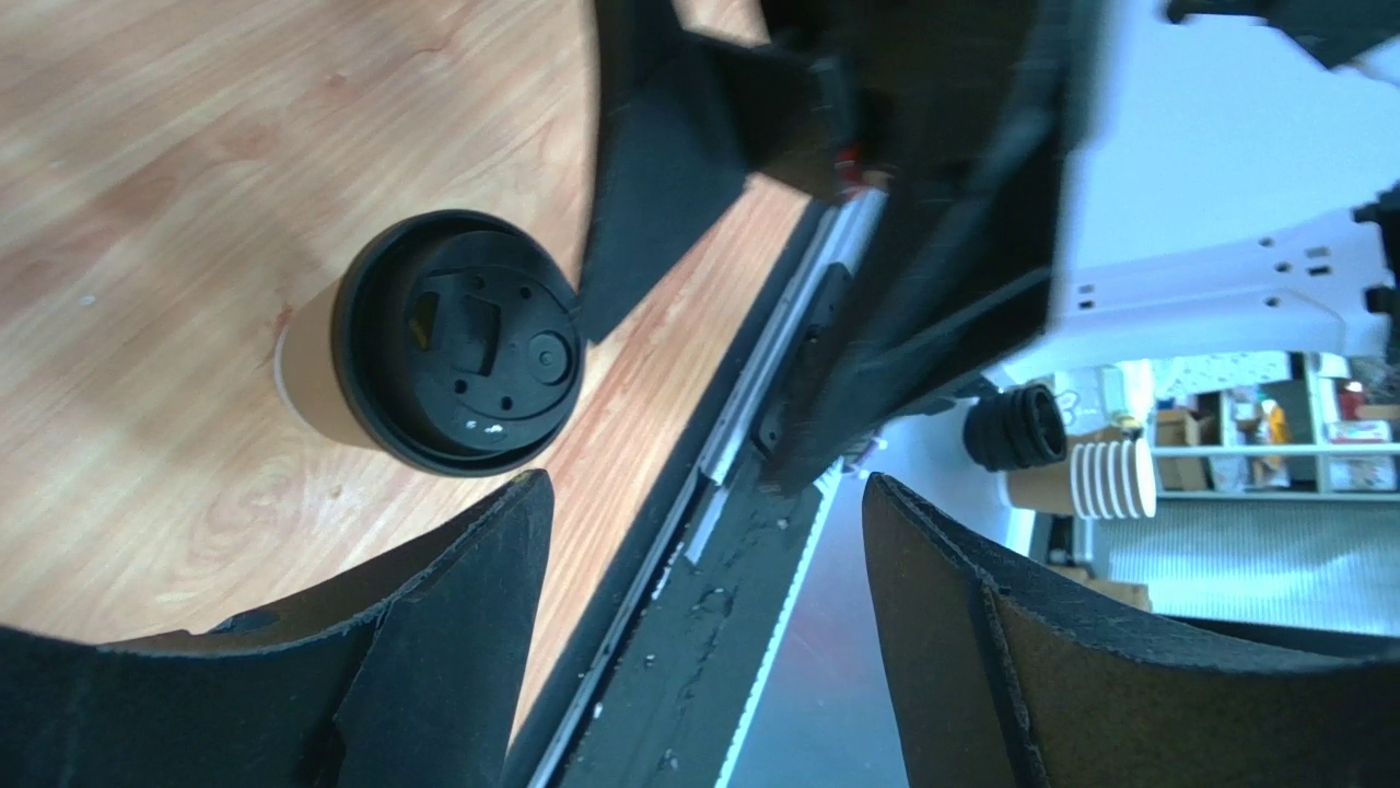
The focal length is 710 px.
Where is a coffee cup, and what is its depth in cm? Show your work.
Pixel: (453, 342)
Edge pixels: (429, 213), (484, 476)
Apparent size = sqrt((484 - 429)**2 + (476 - 213)**2) = 269 px
True size ~ 8.6 cm
Distance from the camera = focal length * true size / apparent size = 710 * 8.6 / 269 = 22.7 cm
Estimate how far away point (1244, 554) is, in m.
3.707
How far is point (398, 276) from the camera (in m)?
0.215
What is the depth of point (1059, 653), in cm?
6.5
